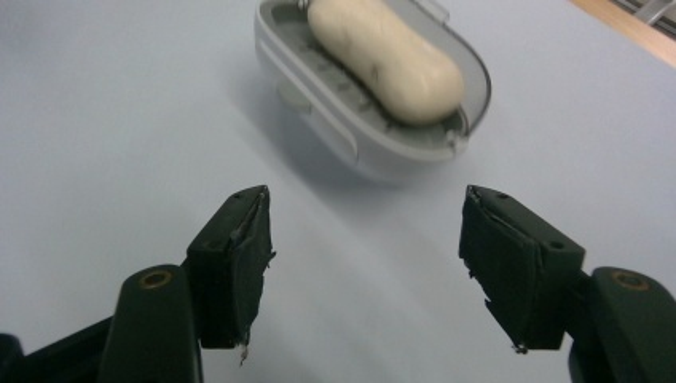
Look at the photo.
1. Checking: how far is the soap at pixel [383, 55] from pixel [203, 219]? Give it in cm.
12.8 centimeters
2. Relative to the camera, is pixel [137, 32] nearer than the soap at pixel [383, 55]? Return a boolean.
false
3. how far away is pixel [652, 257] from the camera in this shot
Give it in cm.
19.4 centimeters
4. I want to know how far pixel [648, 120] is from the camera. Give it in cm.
23.4 centimeters
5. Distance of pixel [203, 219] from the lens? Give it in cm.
19.0 centimeters
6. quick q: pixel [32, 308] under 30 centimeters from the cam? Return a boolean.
true
